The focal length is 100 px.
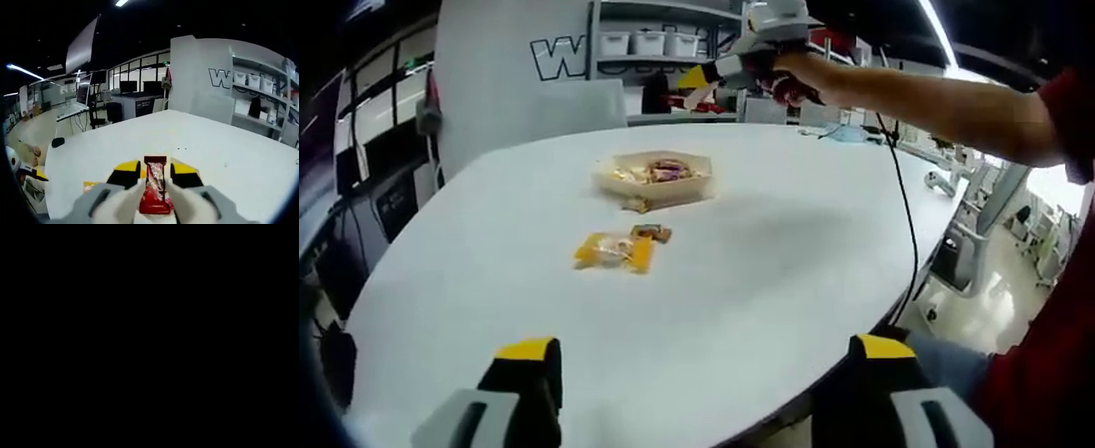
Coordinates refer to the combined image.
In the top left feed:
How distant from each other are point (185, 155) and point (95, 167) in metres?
0.359

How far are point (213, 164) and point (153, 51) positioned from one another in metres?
3.793

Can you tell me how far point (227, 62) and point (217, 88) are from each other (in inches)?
29.71

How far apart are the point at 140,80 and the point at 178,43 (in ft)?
7.975

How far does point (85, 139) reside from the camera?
435 millimetres

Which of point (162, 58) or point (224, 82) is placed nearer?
point (224, 82)

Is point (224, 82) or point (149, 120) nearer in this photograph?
point (149, 120)

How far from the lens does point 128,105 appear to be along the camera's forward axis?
225.5 centimetres

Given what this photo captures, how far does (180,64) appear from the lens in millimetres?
2207

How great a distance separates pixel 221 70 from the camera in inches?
68.69

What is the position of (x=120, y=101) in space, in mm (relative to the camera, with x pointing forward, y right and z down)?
(2419, -869, -423)

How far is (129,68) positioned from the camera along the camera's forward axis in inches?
173.41

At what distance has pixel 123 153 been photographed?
37.7cm

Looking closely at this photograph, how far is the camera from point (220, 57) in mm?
1645

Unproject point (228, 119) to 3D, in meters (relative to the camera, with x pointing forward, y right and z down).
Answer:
(0.731, 0.699, 0.023)

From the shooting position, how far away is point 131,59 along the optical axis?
3.936 metres

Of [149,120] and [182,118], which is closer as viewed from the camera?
[149,120]
